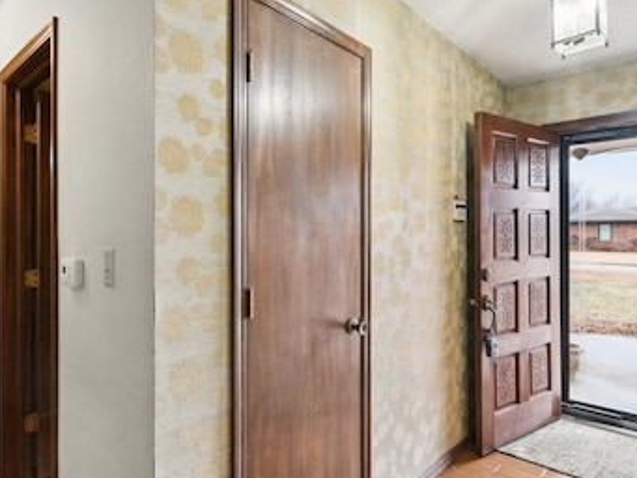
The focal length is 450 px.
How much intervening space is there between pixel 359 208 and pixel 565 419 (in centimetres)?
246

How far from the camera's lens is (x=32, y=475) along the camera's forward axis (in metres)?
2.35

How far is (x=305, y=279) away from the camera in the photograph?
5.40 ft

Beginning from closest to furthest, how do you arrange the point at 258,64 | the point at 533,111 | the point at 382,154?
the point at 258,64
the point at 382,154
the point at 533,111

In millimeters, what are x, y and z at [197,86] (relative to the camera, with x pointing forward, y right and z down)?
(1287, -346, -436)

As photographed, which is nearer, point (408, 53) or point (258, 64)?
point (258, 64)

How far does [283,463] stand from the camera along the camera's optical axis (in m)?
1.57

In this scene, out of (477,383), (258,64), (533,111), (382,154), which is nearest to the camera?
(258,64)

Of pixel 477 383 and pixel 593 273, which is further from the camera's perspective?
pixel 593 273

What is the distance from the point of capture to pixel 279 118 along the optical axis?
154 centimetres

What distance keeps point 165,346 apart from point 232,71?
0.82 metres

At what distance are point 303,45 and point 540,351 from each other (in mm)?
2558

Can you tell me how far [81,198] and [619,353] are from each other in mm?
4131

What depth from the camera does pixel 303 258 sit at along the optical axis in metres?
1.63

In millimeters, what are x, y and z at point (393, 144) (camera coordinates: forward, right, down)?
(2141, 357, -451)

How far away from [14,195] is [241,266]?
146 cm

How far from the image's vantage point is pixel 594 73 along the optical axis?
10.0 feet

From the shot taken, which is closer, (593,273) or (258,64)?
(258,64)

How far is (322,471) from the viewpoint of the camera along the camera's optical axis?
1.73 m

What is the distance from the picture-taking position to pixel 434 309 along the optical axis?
246cm

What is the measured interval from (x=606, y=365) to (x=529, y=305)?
4.88 feet

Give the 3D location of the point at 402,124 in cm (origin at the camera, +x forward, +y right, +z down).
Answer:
(222, 42, -57)

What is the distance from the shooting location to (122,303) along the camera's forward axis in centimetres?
133
